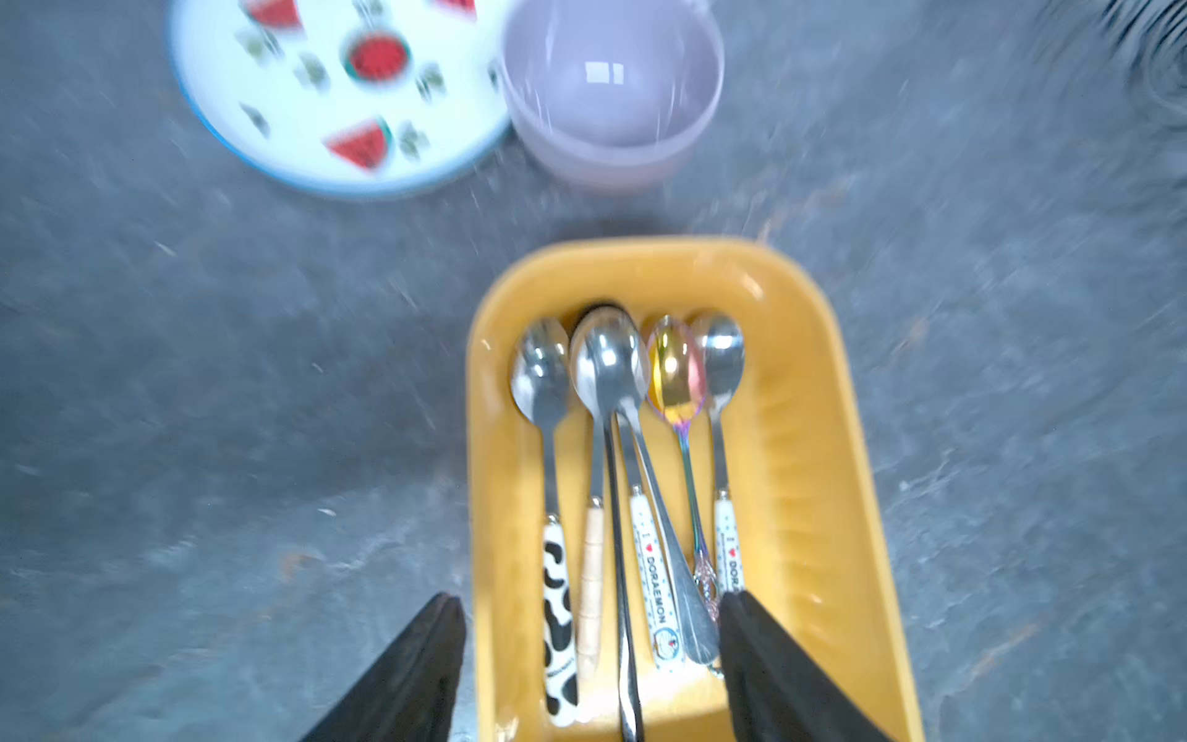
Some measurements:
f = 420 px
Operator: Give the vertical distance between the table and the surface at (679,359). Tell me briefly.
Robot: It's 0.023m up.
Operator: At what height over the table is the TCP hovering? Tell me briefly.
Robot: The drop is 0.133m.
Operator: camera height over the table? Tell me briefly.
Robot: It's 0.237m up.
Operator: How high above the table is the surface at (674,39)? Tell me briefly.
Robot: Its height is 0.055m.
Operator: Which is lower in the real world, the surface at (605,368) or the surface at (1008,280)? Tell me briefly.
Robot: It's the surface at (1008,280).
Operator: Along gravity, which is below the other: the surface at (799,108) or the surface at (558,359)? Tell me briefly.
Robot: The surface at (799,108) is lower.
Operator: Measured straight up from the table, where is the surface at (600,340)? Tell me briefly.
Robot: Its height is 0.030m.
